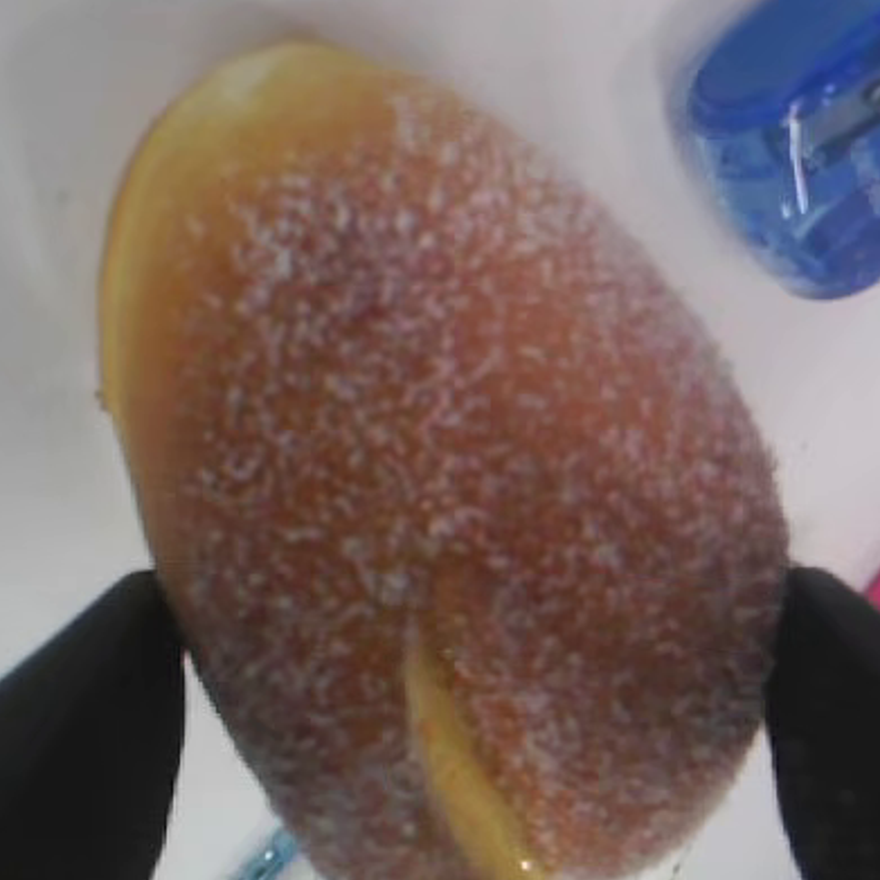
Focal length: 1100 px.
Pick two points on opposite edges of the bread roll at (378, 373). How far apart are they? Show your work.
True span ≈ 9.3 cm
Edges: (210, 76), (655, 861)
Span in pixels = √((655 - 210)² + (861 - 76)²) = 902 px
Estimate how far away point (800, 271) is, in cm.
15.2
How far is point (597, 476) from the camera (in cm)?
9.9
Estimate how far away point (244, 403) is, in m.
0.096
